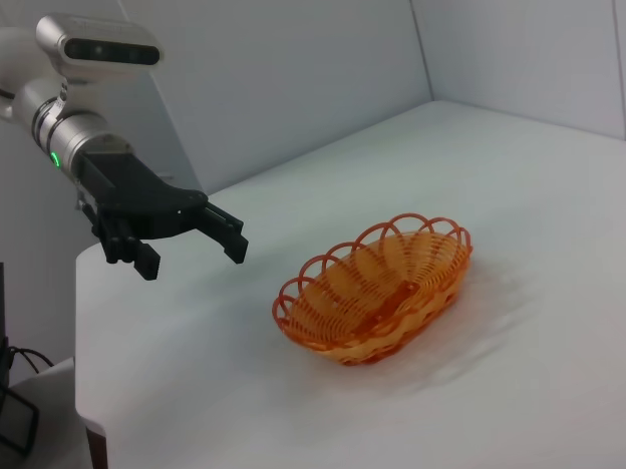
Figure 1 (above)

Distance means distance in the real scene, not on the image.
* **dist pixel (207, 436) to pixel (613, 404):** 26 centimeters.
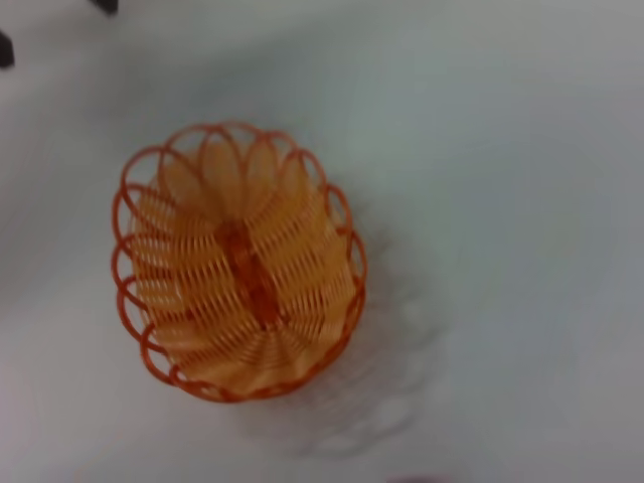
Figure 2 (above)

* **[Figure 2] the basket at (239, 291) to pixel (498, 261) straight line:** 15 centimeters.
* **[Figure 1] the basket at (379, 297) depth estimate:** 51 centimeters.
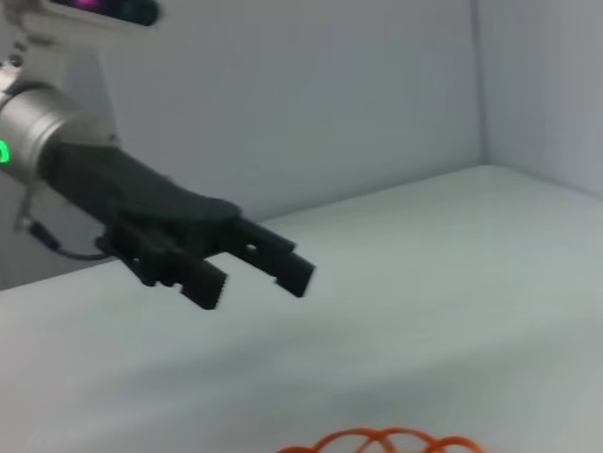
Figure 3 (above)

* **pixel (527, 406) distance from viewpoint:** 47 centimeters.
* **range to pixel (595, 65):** 74 centimeters.
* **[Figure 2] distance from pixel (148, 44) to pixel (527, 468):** 40 centimeters.
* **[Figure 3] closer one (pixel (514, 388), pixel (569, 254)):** Pixel (514, 388).
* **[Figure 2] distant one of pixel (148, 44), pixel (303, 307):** Pixel (148, 44).
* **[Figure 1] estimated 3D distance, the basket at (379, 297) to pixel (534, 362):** 15 centimeters.
